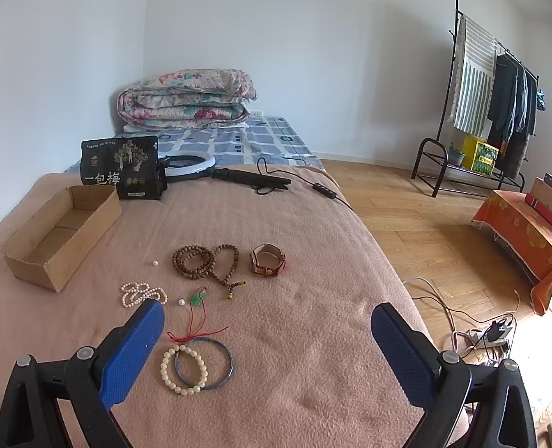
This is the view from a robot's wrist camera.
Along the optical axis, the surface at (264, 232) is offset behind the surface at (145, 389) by 0.27 m.
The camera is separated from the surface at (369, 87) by 1.65 m.
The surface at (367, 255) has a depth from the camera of 0.46 m.
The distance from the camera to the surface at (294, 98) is 1.66 m.
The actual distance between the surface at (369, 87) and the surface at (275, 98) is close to 0.74 m.
